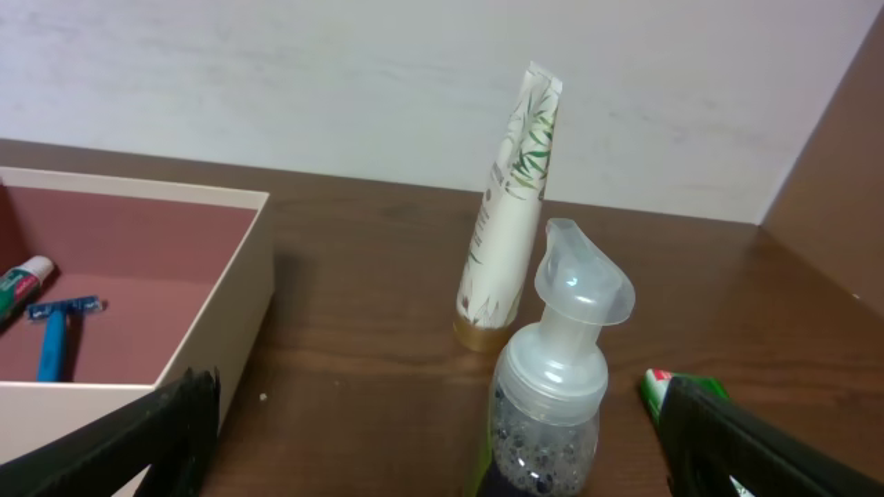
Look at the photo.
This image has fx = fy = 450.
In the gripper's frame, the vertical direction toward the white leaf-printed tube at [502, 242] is down.
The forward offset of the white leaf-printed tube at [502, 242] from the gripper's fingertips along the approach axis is 20.5 cm.
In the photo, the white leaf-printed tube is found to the right of the gripper.
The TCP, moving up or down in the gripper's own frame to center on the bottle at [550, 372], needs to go 4.0 cm down.
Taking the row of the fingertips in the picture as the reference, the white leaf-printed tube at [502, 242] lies above it.
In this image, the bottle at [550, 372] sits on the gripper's right.
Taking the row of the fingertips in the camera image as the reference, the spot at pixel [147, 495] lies below it.
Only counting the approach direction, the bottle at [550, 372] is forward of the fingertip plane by 6.0 cm.
